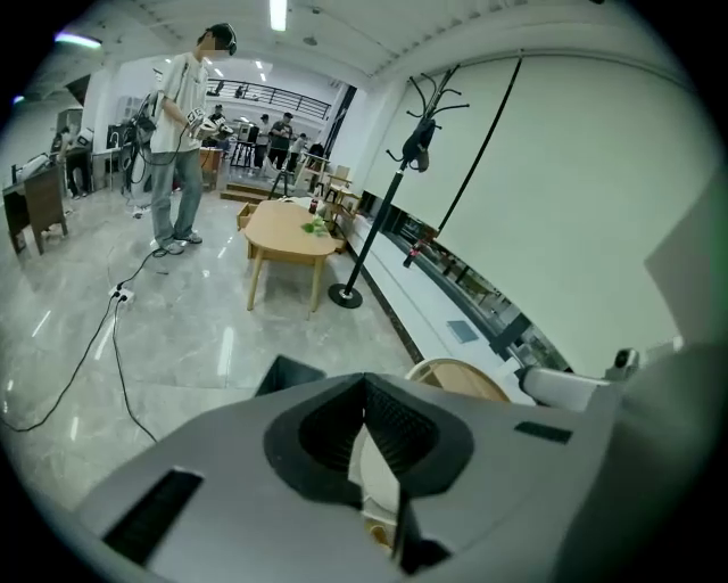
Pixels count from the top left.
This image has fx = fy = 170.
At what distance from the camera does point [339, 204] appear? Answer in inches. 88.7
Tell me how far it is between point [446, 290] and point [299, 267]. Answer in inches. 50.0
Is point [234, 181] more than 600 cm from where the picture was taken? No.
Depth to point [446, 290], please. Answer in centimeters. 127.7
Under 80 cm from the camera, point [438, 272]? No.
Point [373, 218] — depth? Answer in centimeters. 243.7
